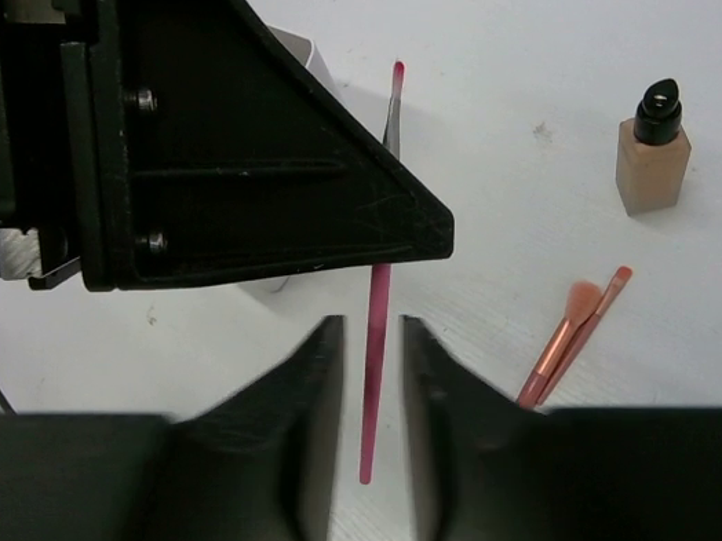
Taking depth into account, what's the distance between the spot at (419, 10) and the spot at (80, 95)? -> 47.6 cm
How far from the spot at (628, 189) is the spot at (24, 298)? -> 54.7 cm
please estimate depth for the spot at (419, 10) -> 50.9 cm
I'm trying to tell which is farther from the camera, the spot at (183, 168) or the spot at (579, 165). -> the spot at (579, 165)
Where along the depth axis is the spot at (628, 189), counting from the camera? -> 33.9 cm
